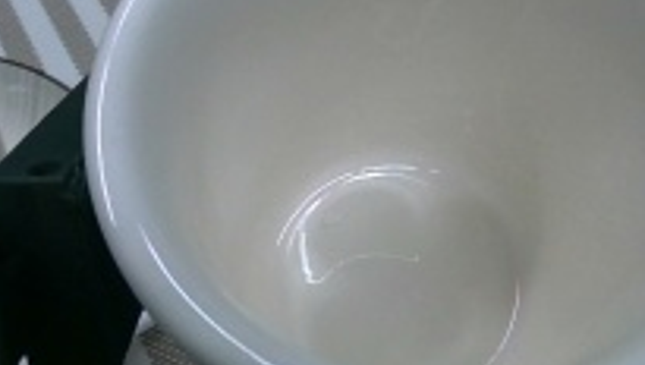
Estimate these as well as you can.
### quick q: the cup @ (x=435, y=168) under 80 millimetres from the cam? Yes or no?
No

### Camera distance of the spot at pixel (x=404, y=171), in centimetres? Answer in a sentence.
Along the camera's viewing axis, the spot at pixel (x=404, y=171) is 12.6 centimetres out.

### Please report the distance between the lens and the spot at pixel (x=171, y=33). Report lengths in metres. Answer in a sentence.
Looking through the camera, the spot at pixel (x=171, y=33) is about 0.086 metres away.

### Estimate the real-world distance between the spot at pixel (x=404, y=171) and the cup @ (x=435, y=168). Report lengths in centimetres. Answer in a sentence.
A straight line from the spot at pixel (x=404, y=171) to the cup @ (x=435, y=168) would be 0.6 centimetres long.

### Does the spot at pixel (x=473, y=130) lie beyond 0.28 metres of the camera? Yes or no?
No

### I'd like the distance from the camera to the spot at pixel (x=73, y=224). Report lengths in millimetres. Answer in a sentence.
The spot at pixel (x=73, y=224) sits 77 millimetres from the camera.

